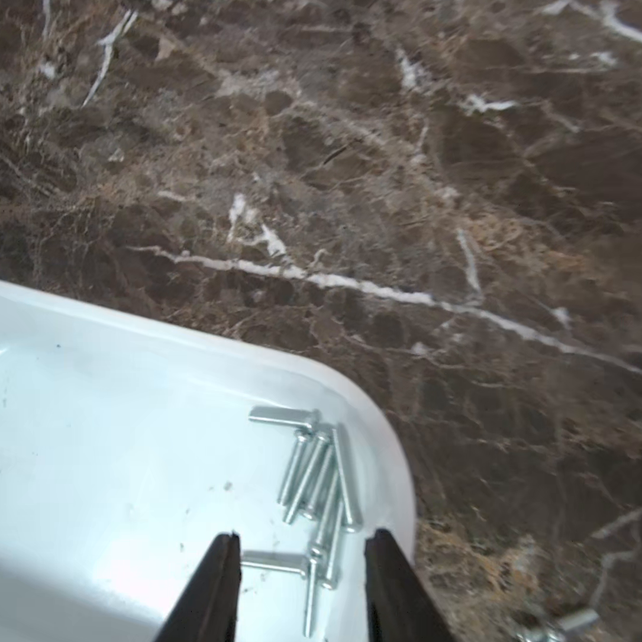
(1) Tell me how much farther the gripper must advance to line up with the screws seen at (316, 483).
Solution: 7.9 centimeters
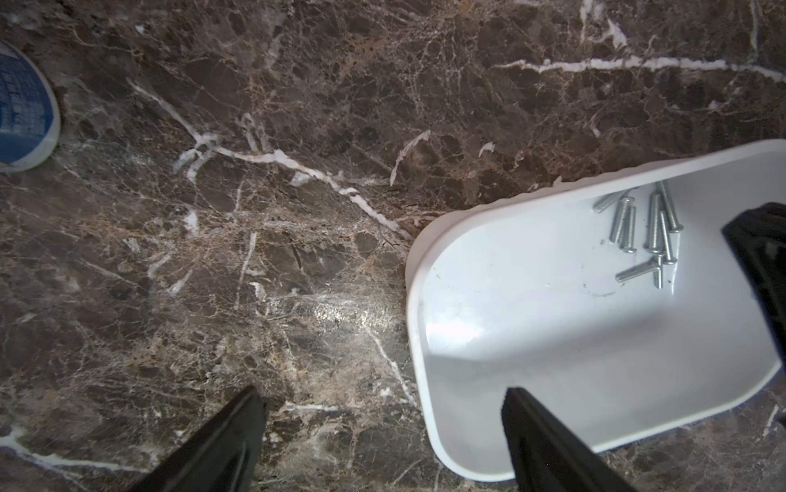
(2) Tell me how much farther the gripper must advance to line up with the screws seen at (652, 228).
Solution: 13.5 centimeters
